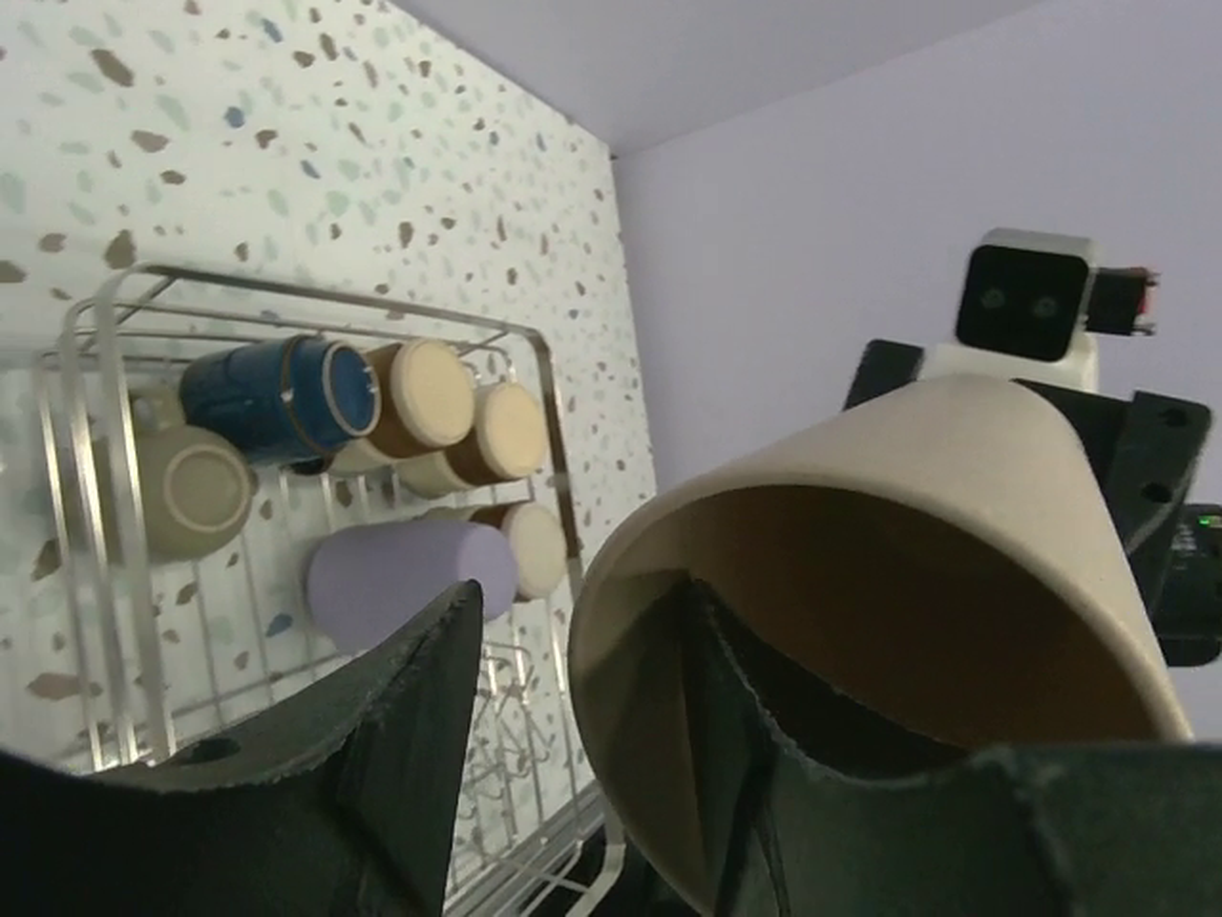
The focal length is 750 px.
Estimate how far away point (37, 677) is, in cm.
33.4
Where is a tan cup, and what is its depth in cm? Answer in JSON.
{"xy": [919, 545], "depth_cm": 18.7}
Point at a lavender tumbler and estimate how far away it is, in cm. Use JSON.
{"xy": [371, 574], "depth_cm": 41.9}
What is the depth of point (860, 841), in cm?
4.9
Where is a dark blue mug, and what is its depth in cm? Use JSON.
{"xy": [294, 400], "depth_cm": 35.9}
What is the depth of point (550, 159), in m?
0.81
